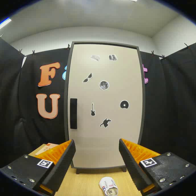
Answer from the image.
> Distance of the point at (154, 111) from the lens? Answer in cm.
Approx. 79.6 cm
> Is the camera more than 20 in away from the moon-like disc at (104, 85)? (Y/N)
N
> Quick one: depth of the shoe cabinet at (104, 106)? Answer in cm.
Approx. 32.4 cm
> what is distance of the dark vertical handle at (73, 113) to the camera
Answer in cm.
Approx. 31.3 cm
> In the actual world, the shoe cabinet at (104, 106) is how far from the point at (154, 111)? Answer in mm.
Approx. 717 mm
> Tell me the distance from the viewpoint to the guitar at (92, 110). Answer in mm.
Approx. 320 mm
